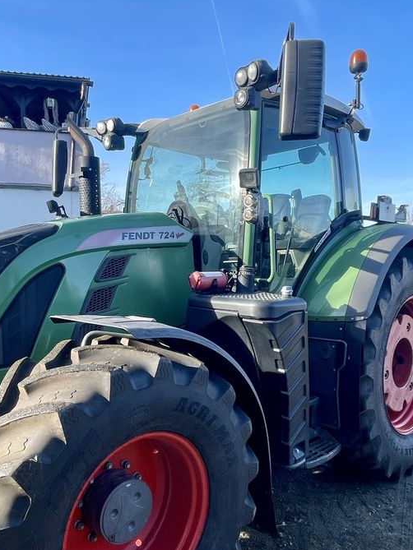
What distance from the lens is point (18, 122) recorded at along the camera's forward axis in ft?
52.6

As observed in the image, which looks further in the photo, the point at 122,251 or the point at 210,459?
the point at 122,251

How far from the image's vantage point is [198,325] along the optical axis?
2.77m

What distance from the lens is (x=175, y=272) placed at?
2.85 m

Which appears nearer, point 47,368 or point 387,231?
point 47,368

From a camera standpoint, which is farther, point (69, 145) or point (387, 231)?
point (69, 145)

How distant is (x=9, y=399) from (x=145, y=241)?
3.91 feet

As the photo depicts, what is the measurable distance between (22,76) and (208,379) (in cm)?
1490

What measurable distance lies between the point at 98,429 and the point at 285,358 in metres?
1.23

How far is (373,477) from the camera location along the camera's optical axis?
3.41 meters

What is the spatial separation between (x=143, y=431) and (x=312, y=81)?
5.55 feet

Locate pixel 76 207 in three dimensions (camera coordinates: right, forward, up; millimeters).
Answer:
(-3717, 13845, 1910)

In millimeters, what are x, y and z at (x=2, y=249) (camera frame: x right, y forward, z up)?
(-965, 2278, 120)

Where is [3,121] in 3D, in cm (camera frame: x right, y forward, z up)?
(-595, 1430, 450)

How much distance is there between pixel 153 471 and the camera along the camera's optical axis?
209cm

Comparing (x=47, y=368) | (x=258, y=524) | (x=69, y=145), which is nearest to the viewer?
(x=47, y=368)

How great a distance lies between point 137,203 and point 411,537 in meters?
2.83

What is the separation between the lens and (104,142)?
146 inches

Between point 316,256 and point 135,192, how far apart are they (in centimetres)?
144

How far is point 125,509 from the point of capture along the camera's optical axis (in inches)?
68.6

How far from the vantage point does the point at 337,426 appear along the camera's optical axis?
3065 millimetres

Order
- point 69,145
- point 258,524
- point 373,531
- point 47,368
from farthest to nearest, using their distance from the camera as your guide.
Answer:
1. point 69,145
2. point 373,531
3. point 258,524
4. point 47,368

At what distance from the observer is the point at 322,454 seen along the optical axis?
287cm
